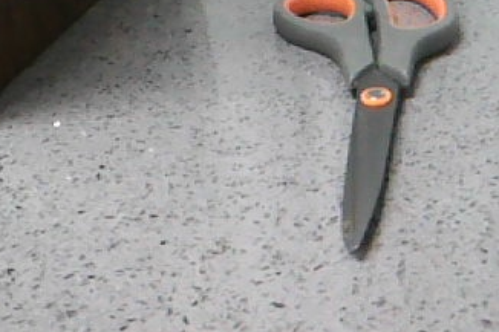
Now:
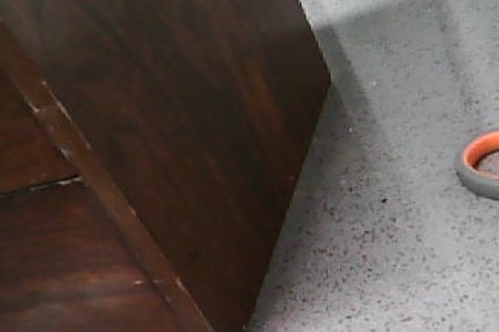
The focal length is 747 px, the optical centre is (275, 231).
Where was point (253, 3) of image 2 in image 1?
out of view
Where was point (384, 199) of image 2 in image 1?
[190, 30]
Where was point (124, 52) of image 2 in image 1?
out of view
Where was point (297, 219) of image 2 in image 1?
[85, 29]
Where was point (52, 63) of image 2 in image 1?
out of view
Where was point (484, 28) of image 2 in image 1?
out of view
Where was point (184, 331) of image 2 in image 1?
out of view
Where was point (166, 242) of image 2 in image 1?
out of view
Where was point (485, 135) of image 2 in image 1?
out of view
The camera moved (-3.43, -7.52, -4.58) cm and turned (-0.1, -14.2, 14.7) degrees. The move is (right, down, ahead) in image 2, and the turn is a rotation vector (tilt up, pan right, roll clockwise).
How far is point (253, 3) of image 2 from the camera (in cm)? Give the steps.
Match in image 1: out of view, so can't triangulate
Depth ≈ 41.4 cm
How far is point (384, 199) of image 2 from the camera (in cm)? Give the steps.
Match in image 1: (190, 30)
Lens distortion: small
Corrected for the turn = (190, 30) rotated by (0.1, 14.2, -14.7) degrees = (326, 34)
Parallax in y = 34 − 199 = -165 px
Pixels from centre = 34 − 231 = -197 px
Depth = (focal length × move down − pixels from centre × move ahead) ÷ parallax = (747 × (-7.52) − (-197) × (-4.58)) ÷ (-165) = (-5617.44 − 902.26) ÷ (-165) = -6519.7 ÷ (-165) = 39.5 cm
